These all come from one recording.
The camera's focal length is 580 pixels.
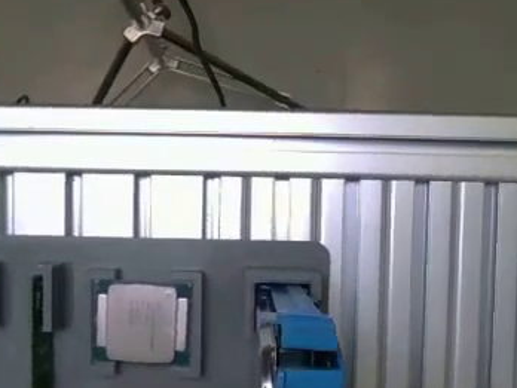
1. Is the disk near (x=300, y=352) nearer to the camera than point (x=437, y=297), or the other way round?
The disk near (x=300, y=352) is closest.
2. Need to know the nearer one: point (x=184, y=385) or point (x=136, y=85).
Point (x=184, y=385) sits closer.
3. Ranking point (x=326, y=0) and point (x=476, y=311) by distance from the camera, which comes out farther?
Looks like point (x=326, y=0).
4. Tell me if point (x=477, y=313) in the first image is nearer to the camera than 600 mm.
yes
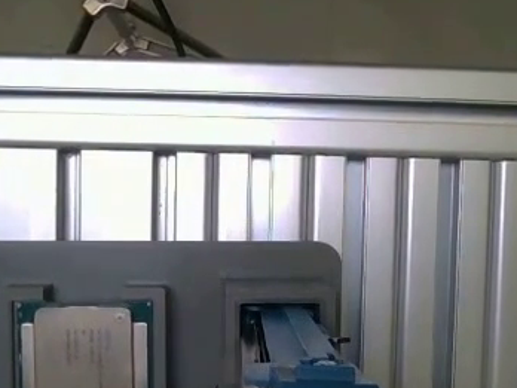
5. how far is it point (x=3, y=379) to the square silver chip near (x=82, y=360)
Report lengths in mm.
My estimate is 36 mm.
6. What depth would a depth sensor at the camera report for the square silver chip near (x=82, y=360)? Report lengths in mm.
The depth is 218 mm.
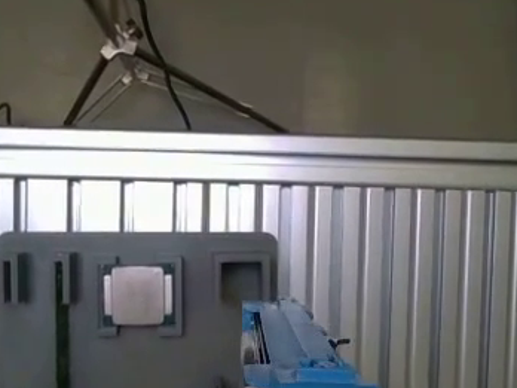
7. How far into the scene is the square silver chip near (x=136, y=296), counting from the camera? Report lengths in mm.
412 mm or so.
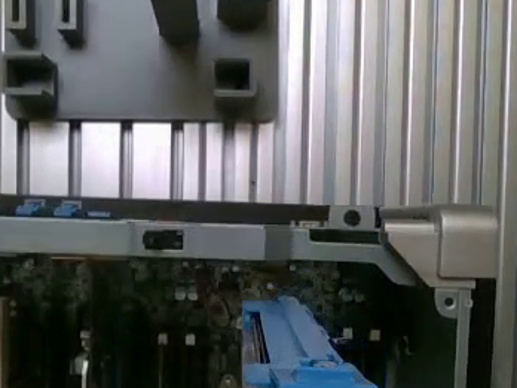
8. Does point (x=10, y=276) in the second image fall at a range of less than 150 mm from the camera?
no
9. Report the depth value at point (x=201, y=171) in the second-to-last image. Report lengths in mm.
Roughly 441 mm.
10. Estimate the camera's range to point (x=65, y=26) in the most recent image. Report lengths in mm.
423 mm.
